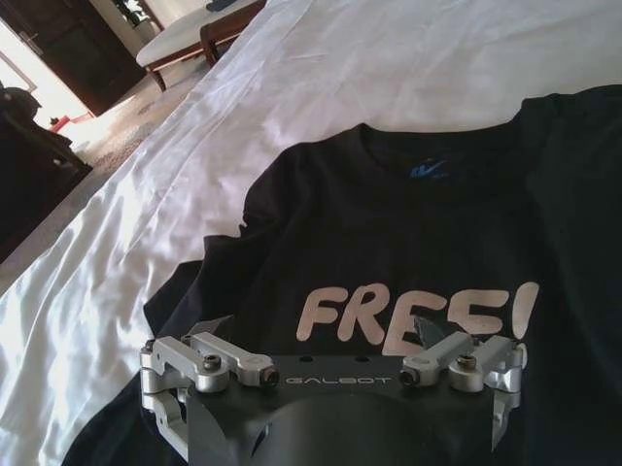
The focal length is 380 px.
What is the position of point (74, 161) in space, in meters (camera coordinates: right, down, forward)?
(-1.926, -0.620, 3.140)

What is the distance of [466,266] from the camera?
0.848 feet

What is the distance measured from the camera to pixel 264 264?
13.93 inches

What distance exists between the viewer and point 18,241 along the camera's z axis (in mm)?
2835

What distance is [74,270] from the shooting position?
0.535 m

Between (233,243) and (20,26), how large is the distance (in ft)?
15.632

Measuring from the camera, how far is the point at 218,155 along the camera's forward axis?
55.5cm

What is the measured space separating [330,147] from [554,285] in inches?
10.85

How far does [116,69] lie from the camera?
4.401 m

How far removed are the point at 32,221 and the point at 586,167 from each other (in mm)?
3512

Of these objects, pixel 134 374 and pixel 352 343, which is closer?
pixel 352 343

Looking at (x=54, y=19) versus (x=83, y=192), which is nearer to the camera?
(x=83, y=192)

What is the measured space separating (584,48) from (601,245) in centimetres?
26.1

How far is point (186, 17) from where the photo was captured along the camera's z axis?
354.2cm

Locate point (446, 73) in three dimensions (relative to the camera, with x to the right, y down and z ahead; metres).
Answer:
(0.161, -0.187, 0.433)

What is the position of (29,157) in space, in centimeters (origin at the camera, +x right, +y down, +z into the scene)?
(-214.7, -61.0, 293.1)

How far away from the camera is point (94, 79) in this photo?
166.47 inches

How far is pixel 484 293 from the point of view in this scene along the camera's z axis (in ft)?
0.779

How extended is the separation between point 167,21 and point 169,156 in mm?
4116

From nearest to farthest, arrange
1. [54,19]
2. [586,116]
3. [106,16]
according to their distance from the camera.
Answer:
[586,116]
[54,19]
[106,16]

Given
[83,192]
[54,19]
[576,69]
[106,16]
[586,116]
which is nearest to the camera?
[586,116]

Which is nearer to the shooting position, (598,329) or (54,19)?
(598,329)

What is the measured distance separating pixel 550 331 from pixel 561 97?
23.6cm
